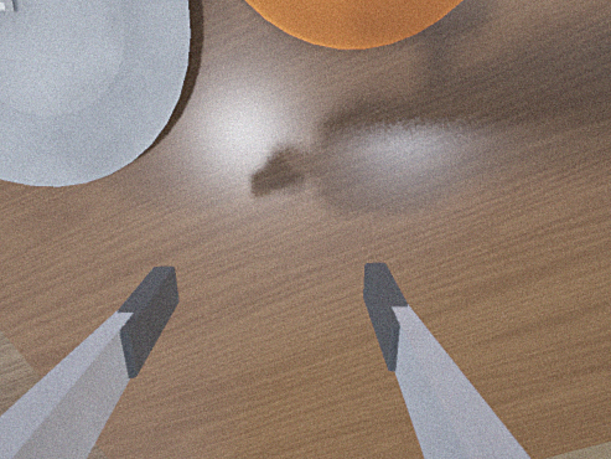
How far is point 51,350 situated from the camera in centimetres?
28.7

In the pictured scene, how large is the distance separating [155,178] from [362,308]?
177 millimetres

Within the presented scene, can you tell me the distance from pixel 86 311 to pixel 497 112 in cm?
32.6

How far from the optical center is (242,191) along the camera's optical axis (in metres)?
0.235

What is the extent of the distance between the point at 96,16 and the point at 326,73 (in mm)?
135

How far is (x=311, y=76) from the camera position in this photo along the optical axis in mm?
208

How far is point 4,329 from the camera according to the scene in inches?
10.99

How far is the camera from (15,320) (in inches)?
10.86

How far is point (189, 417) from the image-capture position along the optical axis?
1.028 feet

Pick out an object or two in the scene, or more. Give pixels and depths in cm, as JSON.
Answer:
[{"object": "plate", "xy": [56, 47], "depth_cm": 19.9}]

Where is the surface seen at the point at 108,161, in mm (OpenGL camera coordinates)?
(-121, 42, -211)

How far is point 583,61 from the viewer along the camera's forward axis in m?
0.204

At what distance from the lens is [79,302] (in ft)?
0.883

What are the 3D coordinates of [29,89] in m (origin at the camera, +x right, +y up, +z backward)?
(-0.168, 0.085, -0.208)
